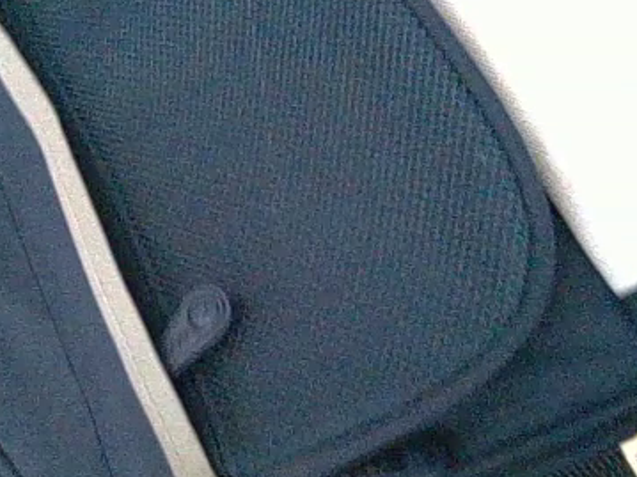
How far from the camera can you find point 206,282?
17.6 cm

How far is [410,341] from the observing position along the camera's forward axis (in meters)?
0.16

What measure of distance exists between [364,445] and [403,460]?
1.1 centimetres

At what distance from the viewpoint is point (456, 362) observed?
0.15 meters

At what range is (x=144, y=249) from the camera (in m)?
0.19

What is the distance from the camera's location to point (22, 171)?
20.3 centimetres

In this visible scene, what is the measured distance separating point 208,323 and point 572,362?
8.4 cm

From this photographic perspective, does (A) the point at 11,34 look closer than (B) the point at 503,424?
No

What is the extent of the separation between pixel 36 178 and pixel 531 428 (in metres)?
0.15

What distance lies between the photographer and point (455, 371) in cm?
15.2

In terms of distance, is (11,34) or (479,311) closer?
(479,311)

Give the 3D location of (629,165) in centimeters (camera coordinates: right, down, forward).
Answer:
(6.7, -1.6, 16.0)

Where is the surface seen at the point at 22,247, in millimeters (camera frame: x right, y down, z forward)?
(-87, 2, 198)

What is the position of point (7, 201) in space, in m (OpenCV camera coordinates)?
(-0.094, -0.011, 0.204)

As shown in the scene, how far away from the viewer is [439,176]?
0.17 metres

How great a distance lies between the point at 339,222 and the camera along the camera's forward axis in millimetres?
170

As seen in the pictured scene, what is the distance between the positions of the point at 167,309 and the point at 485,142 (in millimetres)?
88

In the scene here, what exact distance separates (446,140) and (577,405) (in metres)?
0.07

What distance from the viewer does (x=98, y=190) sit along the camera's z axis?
0.20m

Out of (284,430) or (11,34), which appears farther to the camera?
(11,34)
